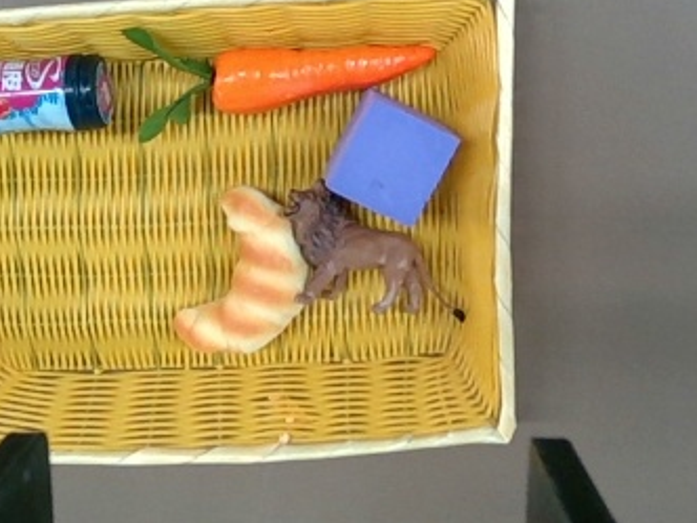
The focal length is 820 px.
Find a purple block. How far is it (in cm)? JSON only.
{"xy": [391, 158], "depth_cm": 48.2}
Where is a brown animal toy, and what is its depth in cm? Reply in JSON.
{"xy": [334, 242], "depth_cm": 52.2}
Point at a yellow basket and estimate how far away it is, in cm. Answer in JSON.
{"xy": [49, 253], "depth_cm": 56.0}
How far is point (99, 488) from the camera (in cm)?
59.4
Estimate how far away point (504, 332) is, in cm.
49.7
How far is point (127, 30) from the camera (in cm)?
48.8
